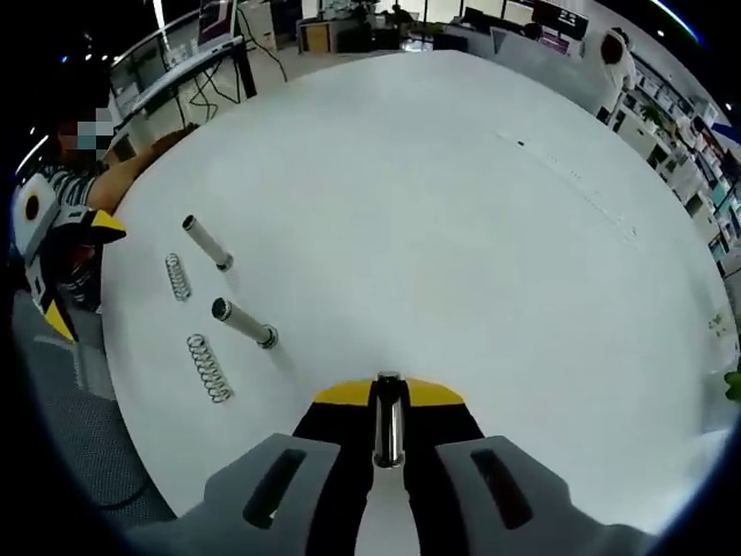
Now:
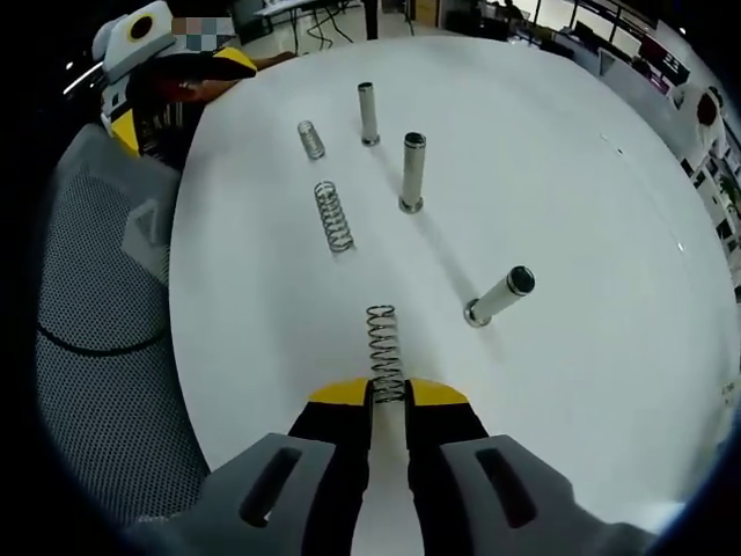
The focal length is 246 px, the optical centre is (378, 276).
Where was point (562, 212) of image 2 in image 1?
[438, 273]
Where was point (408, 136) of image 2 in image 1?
[214, 301]
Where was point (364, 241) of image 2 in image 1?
[236, 384]
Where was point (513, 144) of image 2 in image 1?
[373, 201]
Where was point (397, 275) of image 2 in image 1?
[269, 412]
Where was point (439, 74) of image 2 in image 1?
[297, 131]
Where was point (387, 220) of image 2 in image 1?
[248, 358]
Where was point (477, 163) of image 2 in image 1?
[328, 253]
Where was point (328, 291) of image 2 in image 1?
[225, 433]
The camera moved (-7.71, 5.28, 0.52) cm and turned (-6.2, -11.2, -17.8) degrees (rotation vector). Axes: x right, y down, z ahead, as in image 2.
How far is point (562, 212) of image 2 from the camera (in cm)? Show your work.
In image 1: (438, 273)
Lens distortion: too large to triangulate
Estimated depth ≈ 16.1 cm
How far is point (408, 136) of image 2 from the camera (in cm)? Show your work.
In image 1: (214, 301)
Lens distortion: too large to triangulate
Estimated depth ≈ 11.5 cm
